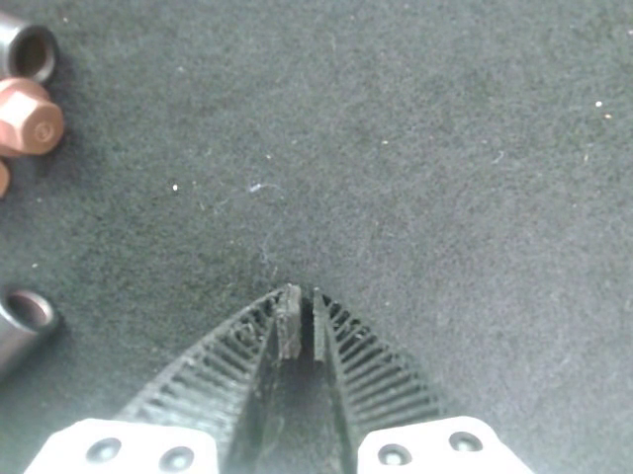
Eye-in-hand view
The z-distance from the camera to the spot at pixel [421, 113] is 5.4 inches.
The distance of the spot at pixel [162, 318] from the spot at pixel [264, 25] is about 3.8 inches.
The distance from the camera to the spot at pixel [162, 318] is 5.5 inches.
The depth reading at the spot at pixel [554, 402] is 5.4 inches.
